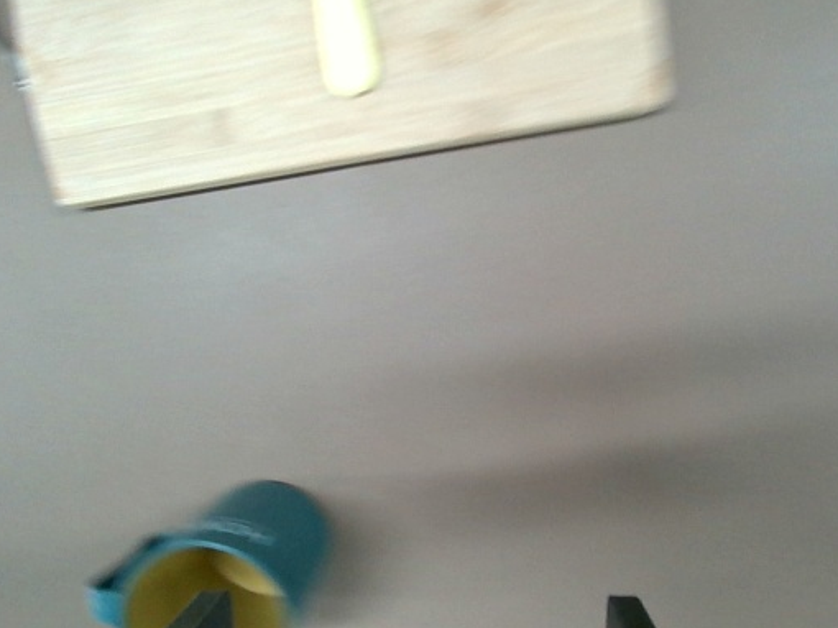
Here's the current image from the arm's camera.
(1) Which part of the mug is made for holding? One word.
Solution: Handle
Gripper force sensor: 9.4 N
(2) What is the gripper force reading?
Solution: The gripper force reading is 9.4 N.
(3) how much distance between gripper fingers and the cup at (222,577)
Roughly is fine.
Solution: 25 cm in a straight line.
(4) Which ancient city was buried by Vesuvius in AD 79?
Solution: Pompeii was buried by the eruption of Vesuvius.
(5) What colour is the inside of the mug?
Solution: The inside of the mug is yellow.
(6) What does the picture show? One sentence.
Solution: A teal mug with a yellow inside lies on a grey surface, near a pale wooden board with a pale yellow object on it.
